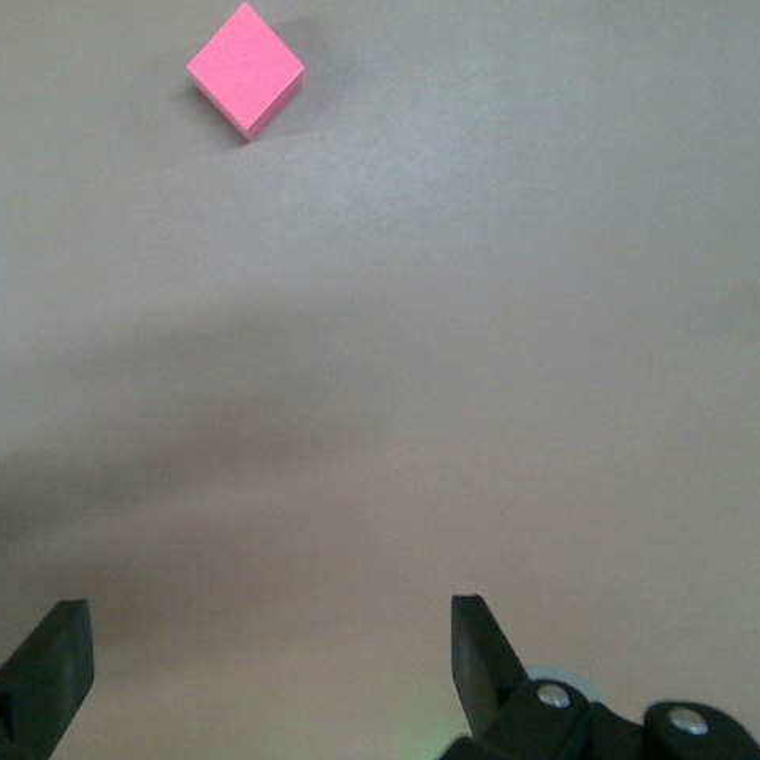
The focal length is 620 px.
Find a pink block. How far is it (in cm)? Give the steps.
Position in the image: (244, 70)
Endpoints: (214, 102), (280, 41)
Size in the image = sqrt((280 - 214)^2 + (102 - 41)^2) = 90 px
Actual size ≈ 6.1 cm
Distance = focal length * actual size / size in the image = 620 * 6.1 / 90 = 42.0 cm
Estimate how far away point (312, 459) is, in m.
0.56
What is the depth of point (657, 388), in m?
0.55
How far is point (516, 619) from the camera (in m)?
0.60
